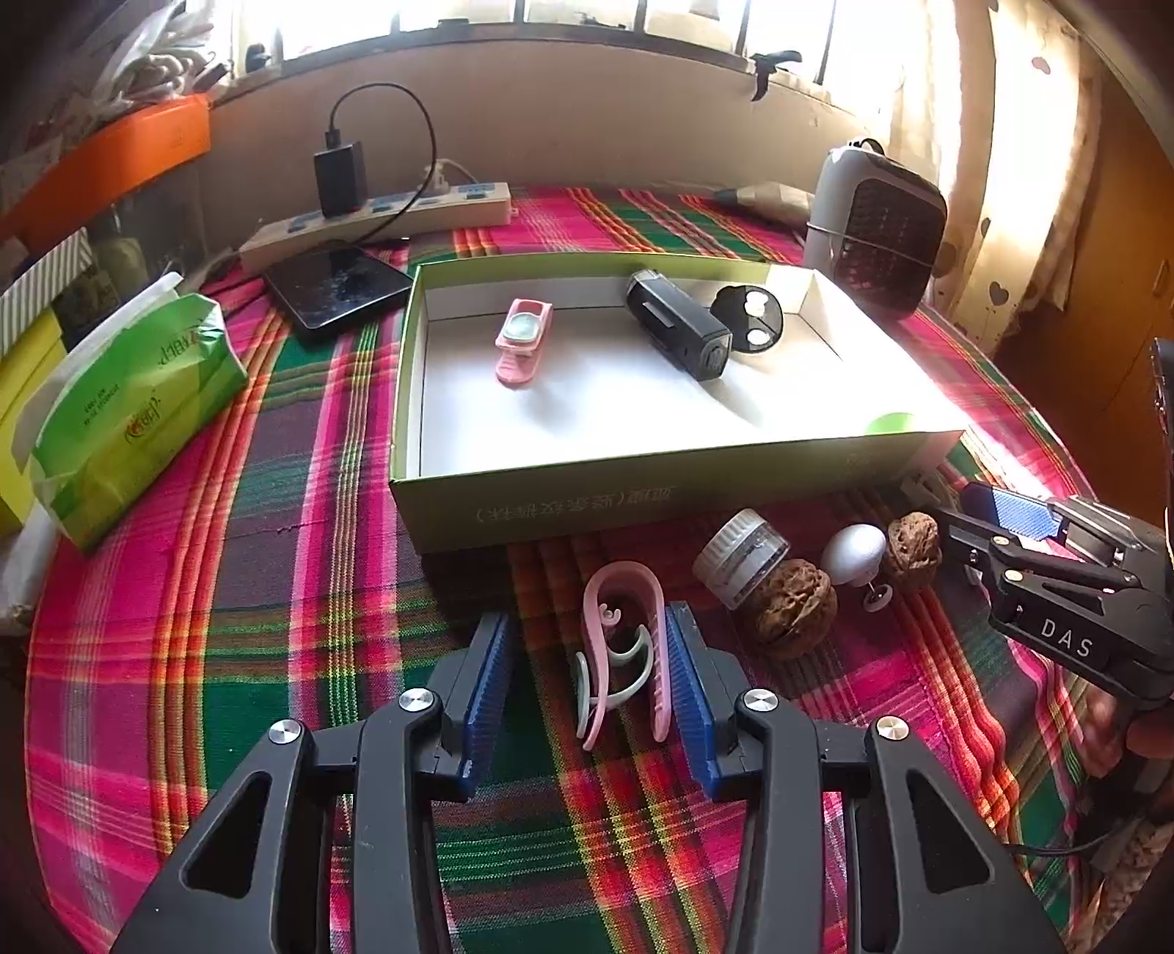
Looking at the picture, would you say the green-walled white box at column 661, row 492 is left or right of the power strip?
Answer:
Right
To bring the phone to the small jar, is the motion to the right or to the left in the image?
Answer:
Right
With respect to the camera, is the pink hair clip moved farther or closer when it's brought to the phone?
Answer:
Farther
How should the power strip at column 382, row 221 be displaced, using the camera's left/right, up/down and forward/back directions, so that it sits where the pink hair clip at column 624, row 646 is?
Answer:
Right by 182 mm, then down by 276 mm, then back by 173 mm
